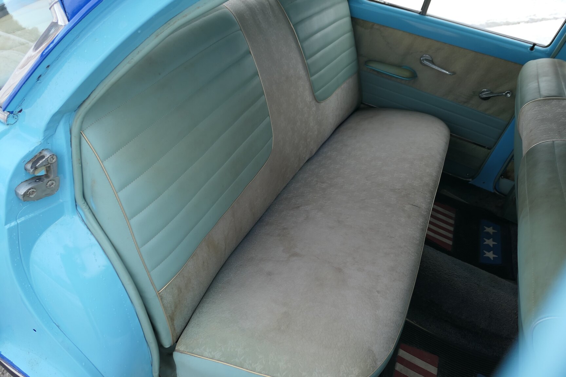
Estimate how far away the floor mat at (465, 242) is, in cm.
156.0
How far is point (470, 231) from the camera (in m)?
1.550
